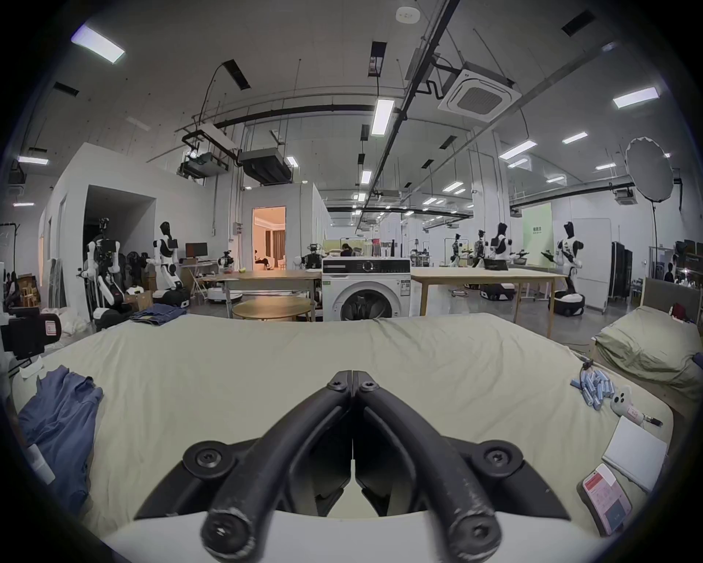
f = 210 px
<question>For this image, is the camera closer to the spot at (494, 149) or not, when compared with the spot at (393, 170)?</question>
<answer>Yes</answer>
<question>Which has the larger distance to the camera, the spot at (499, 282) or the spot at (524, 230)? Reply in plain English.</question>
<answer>That's the spot at (524, 230).</answer>
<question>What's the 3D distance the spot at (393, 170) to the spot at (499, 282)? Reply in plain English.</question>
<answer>~8.79 m</answer>
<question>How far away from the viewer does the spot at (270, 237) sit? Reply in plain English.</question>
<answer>6.83 m.</answer>
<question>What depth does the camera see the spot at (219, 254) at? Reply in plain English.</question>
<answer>Approximately 5.27 m.</answer>
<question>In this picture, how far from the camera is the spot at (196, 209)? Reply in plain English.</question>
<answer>4.62 m from the camera.</answer>
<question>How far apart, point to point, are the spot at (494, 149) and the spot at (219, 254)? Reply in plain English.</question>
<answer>About 9.38 m, straight-line.</answer>
